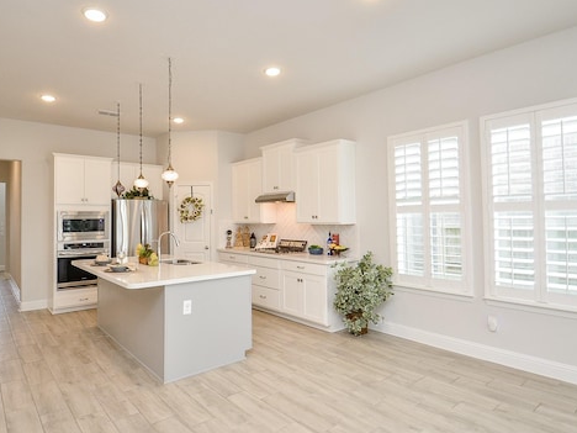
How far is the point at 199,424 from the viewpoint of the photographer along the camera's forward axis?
2.56 meters

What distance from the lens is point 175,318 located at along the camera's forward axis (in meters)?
3.28

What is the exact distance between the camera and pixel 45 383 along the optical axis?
10.2 ft

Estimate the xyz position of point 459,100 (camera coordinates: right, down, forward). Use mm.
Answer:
(1713, -1171, 4061)

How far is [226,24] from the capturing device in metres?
3.06

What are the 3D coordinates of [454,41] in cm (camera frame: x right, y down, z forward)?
(145, -155, 355)

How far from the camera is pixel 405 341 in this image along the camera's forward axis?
4399mm

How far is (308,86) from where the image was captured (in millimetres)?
4592

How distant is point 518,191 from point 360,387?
2.25 meters

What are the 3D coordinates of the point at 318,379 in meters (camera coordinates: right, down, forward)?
(0.25, 1.41, 3.34)

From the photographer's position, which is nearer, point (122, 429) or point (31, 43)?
point (122, 429)

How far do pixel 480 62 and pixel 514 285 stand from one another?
2.15 metres

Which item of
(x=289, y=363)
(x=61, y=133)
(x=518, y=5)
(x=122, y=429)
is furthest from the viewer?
(x=61, y=133)

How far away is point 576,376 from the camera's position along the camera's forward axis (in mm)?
3358

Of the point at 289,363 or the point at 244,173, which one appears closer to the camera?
the point at 289,363

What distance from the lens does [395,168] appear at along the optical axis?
15.0ft

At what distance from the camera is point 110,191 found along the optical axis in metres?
5.93

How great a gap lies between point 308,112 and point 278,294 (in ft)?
8.69

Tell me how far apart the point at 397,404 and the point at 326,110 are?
12.5 feet

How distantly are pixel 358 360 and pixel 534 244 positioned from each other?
1.89 metres

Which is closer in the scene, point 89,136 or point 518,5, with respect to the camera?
point 518,5

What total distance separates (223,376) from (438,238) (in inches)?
102

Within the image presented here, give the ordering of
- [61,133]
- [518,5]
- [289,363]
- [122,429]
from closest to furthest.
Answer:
[122,429] → [518,5] → [289,363] → [61,133]
